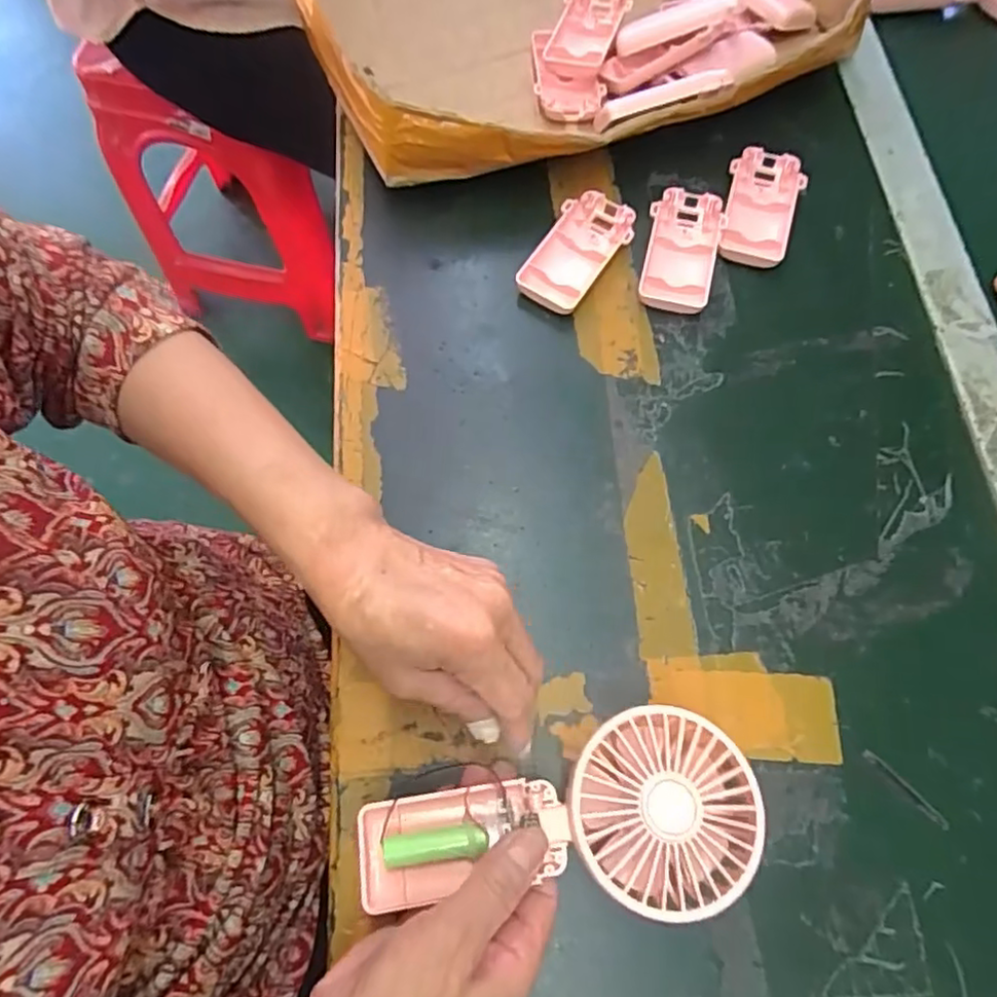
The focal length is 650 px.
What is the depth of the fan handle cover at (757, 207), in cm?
45.7
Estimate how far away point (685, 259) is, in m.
0.434
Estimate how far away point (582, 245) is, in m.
0.434
